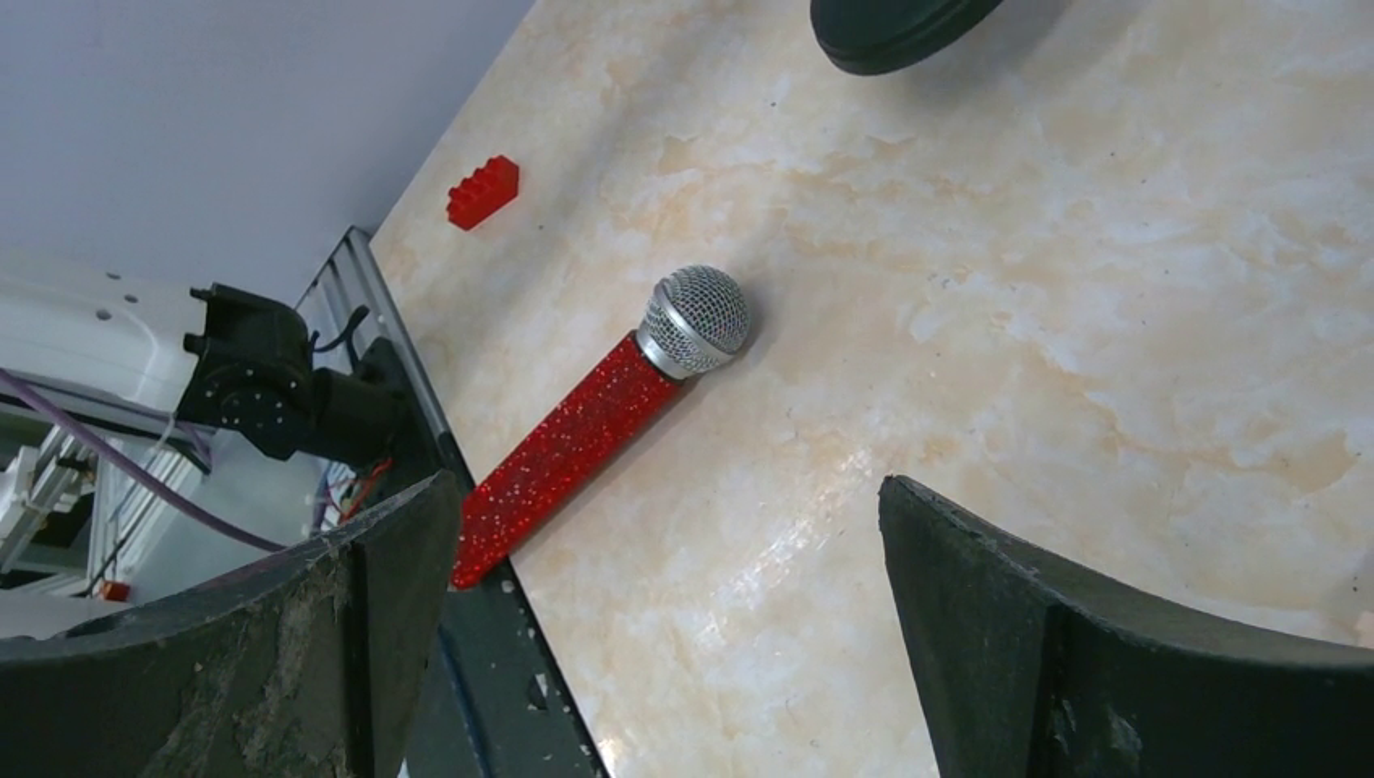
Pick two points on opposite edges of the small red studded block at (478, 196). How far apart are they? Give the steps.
Real size ≈ 7.1 cm
Opposite edges: (449, 219), (517, 167)
Size in the image = √((517 − 449)² + (219 − 167)²) = 86 px
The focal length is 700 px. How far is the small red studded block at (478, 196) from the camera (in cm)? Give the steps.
Distance = focal length × real size ÷ size in the image = 700 × 7.1 ÷ 86 = 57.8 cm
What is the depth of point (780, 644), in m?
0.29
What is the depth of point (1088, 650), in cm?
7.3
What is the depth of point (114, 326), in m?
0.37
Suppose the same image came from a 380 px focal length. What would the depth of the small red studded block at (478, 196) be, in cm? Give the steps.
Distance = focal length × real size ÷ size in the image = 380 × 7.1 ÷ 86 = 31.4 cm
